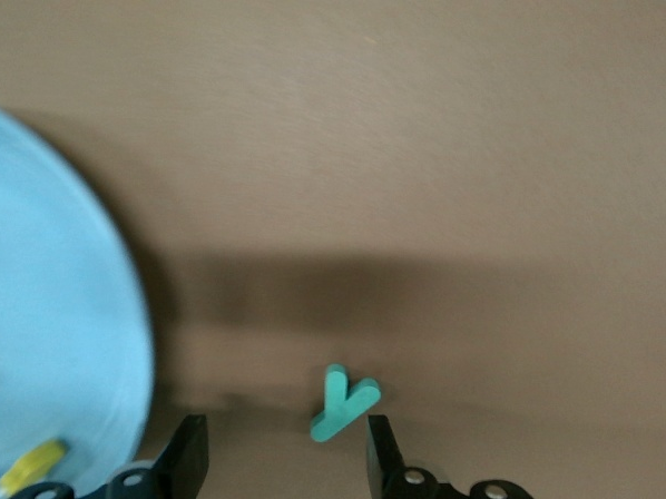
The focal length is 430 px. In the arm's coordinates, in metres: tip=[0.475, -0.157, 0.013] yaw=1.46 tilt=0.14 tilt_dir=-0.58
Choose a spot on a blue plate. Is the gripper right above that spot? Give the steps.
Blue plate: pixel (50, 306)
Where the gripper would land: (292, 406)
Offset right in the image ≈ -0.098 m
Offset up in the image ≈ 0.045 m
Image right, in the arm's axes = (cos(yaw), sin(yaw)) = (cos(1.46), sin(1.46)) = (0.111, 0.994)
Image up, in the arm's axes = (-sin(yaw), cos(yaw)) = (-0.994, 0.111)
Move = offset right × image right + offset up × image up = -0.098 × (0.111, 0.994) + 0.045 × (-0.994, 0.111) = (-0.056, -0.092) m
Target = tip + move = (0.475, -0.157) + (-0.056, -0.092) = (0.419, -0.249) m
Length of the move = √((-0.056)² + (-0.092)²) = 0.108 m
Lined up (within 0.02 m)? 0.108 ≥ 0.02, so no
